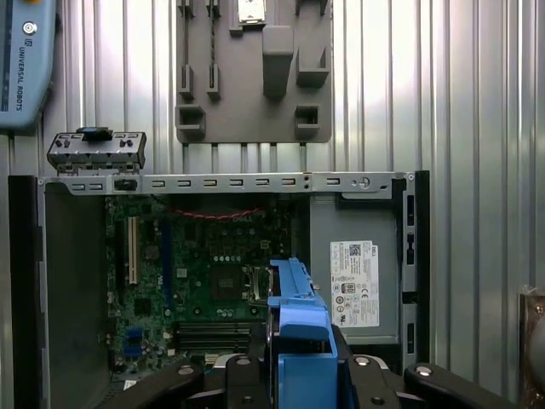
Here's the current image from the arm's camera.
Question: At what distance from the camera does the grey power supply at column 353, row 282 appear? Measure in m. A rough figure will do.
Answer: 0.30 m

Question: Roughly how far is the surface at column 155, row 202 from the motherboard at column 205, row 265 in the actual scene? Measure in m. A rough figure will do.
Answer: 0.11 m

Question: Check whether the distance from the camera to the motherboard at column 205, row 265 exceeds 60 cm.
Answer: no

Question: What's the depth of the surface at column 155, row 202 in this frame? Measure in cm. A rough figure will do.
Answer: 44 cm

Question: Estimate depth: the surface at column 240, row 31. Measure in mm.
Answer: 437 mm

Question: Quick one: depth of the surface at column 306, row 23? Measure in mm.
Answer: 447 mm

